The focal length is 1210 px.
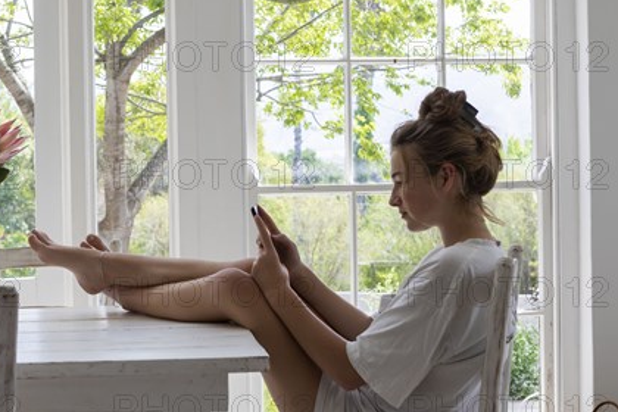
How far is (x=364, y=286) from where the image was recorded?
13.1ft

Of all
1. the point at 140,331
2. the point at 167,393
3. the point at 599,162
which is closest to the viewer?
the point at 167,393

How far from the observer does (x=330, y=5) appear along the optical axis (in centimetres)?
401

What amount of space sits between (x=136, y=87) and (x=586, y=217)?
153cm

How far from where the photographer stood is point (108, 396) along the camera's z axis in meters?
2.24

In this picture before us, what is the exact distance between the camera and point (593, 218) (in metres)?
3.93

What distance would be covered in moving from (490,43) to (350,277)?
91 cm

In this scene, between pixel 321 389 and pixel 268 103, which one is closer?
pixel 321 389

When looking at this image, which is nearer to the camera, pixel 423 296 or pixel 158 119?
pixel 423 296

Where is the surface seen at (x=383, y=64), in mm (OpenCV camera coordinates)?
(245, -469, 4018)

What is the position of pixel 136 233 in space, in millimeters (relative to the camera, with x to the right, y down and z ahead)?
(-570, 90, 3973)

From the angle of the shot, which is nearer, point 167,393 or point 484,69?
point 167,393

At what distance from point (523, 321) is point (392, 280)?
1.55ft

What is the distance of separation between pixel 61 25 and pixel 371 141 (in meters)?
1.09

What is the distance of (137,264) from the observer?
2.98 m

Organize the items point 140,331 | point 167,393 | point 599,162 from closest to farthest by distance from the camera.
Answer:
point 167,393
point 140,331
point 599,162

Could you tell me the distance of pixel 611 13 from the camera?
394 cm

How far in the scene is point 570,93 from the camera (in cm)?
403

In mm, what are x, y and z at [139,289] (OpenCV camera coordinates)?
(-422, 207, 2997)

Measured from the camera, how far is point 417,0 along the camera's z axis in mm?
4036

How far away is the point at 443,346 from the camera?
2524mm

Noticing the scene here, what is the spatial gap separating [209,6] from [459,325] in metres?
1.76

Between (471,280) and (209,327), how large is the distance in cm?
62
